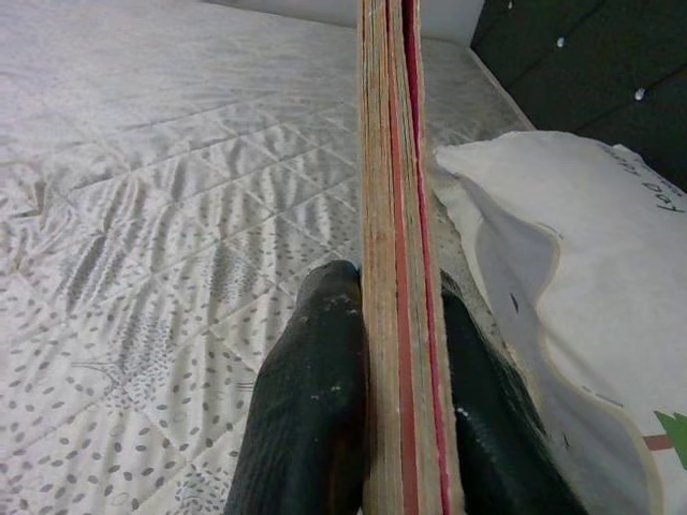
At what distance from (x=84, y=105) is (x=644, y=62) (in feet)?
3.001

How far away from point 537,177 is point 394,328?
1.790ft

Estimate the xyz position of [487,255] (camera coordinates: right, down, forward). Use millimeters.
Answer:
(179, -3, 552)

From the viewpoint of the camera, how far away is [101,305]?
0.458 meters

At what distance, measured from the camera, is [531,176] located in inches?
21.66

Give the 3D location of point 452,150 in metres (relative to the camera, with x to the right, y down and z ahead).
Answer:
(0.158, -0.161, 0.651)

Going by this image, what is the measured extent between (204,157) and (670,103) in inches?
28.17

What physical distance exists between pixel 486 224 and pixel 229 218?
33.7 cm

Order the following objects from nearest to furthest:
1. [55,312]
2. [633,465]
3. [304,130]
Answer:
1. [633,465]
2. [55,312]
3. [304,130]

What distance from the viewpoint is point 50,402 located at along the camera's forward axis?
382 millimetres

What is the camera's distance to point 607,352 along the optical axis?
393 millimetres

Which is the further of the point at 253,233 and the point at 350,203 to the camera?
the point at 350,203

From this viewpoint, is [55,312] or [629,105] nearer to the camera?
[55,312]

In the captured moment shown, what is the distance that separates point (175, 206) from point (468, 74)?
855mm

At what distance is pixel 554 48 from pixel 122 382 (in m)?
0.992

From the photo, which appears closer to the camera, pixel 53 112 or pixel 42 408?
pixel 42 408

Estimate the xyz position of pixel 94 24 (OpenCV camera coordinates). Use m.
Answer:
(-0.535, -0.499, 0.925)

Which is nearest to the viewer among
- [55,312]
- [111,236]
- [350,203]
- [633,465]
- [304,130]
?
[633,465]

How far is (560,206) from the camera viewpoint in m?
0.500

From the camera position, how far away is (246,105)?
31.60 inches

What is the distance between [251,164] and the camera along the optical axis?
2.224 ft

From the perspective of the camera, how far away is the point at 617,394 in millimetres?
372

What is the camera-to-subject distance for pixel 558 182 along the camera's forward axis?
52.8 centimetres
